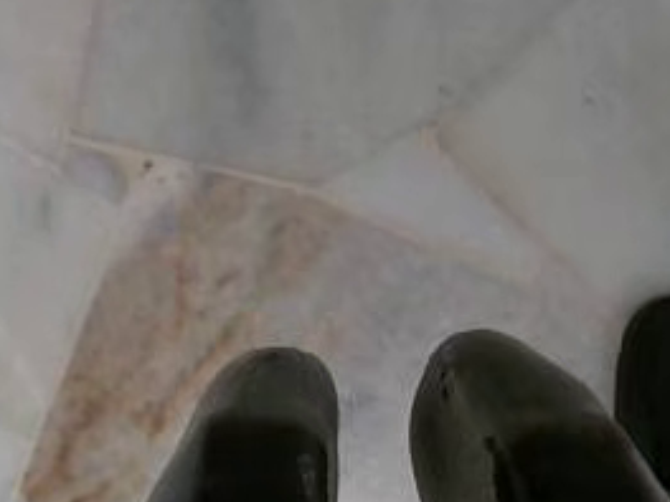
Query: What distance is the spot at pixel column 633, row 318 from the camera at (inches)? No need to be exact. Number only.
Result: 27
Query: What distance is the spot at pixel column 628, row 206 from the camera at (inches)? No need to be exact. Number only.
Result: 27
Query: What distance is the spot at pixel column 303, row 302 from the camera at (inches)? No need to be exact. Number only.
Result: 27
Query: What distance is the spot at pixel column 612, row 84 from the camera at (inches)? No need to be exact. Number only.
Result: 27
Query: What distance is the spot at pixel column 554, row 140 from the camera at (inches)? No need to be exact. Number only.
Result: 27
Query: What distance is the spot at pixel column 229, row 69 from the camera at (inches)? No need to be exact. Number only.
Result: 28
